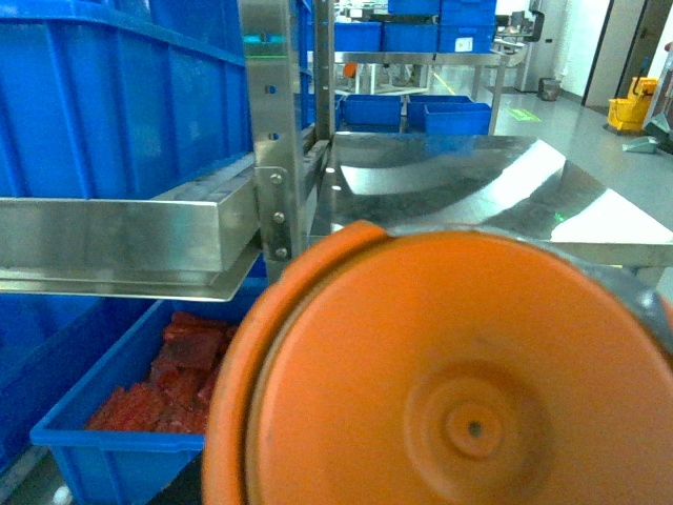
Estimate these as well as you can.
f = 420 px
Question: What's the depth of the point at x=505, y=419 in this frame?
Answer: 87 millimetres.

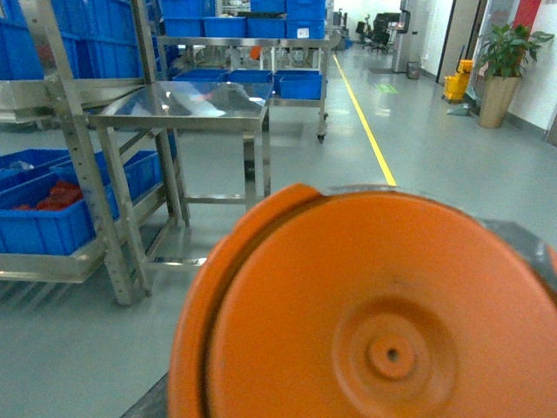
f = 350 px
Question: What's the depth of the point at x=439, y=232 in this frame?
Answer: 78 millimetres.

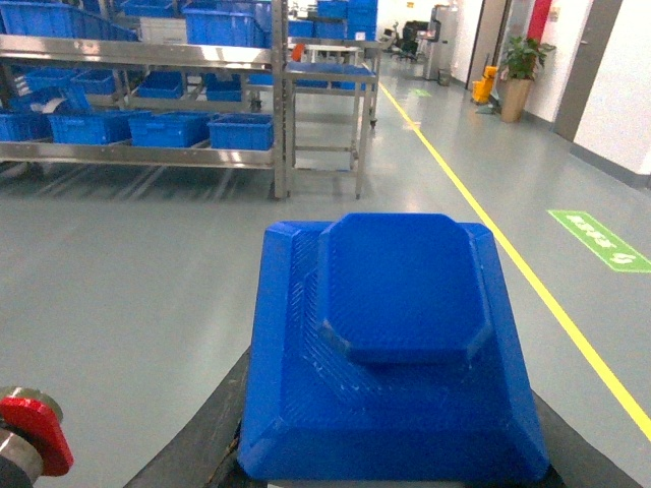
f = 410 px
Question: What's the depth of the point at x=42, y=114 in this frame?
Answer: 2493 millimetres.

